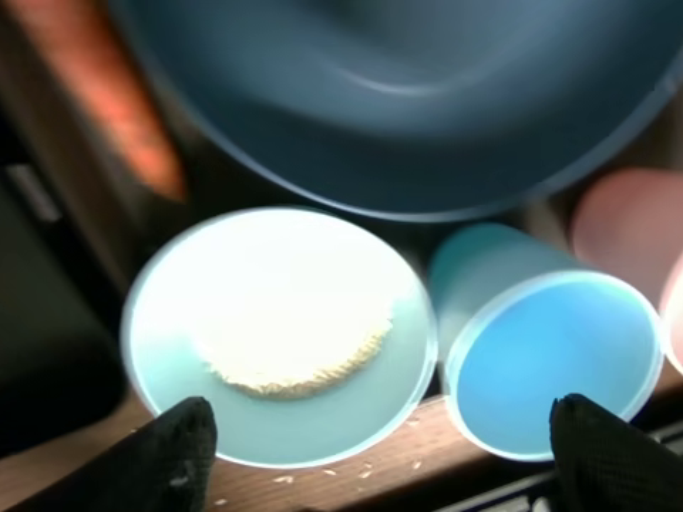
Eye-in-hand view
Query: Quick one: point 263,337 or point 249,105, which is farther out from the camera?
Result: Point 263,337
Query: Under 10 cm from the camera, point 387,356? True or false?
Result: False
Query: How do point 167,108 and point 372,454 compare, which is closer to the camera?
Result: Point 167,108
